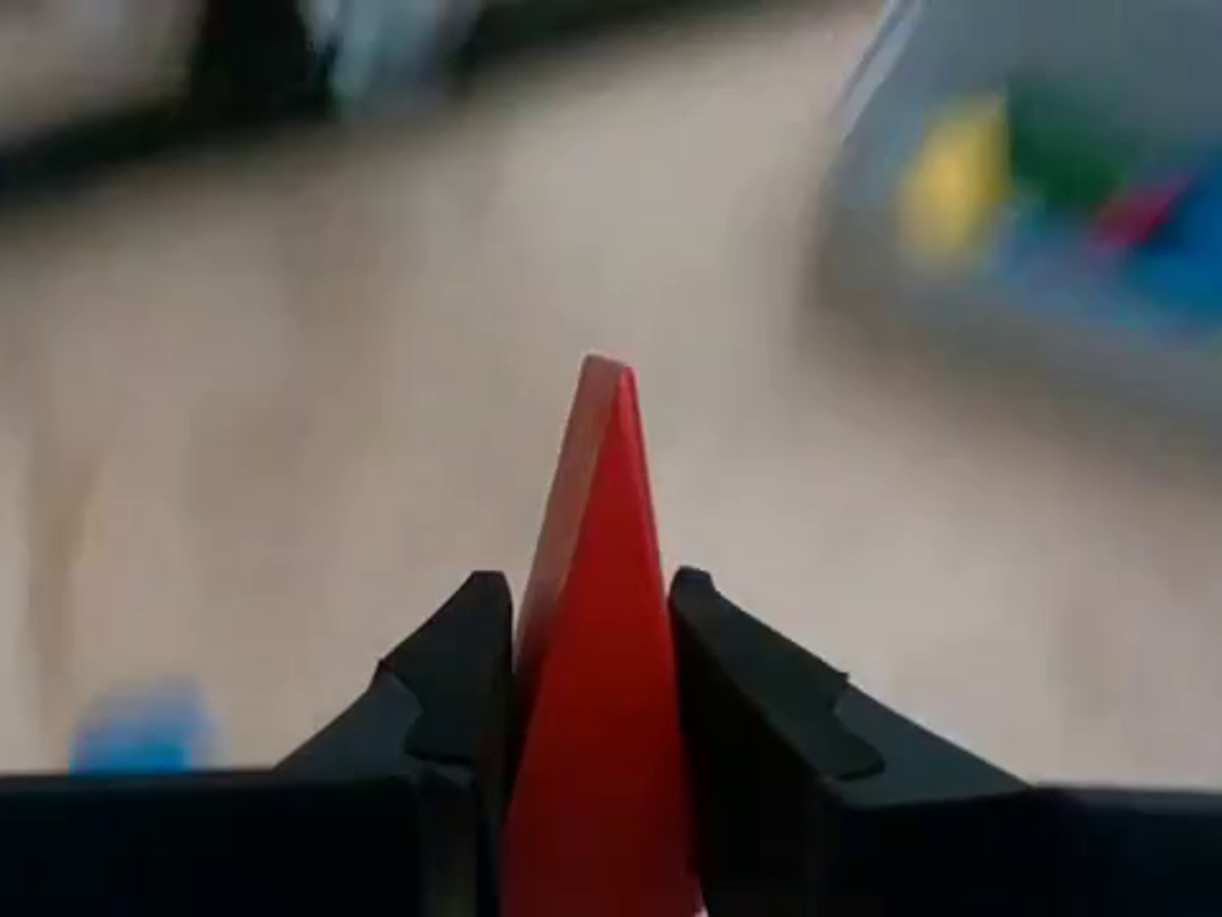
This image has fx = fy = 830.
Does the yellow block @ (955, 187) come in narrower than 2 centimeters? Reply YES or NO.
NO

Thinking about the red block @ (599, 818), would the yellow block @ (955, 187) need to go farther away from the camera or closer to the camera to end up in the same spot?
closer

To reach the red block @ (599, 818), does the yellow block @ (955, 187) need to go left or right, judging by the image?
left

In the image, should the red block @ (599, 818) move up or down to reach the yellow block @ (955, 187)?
up

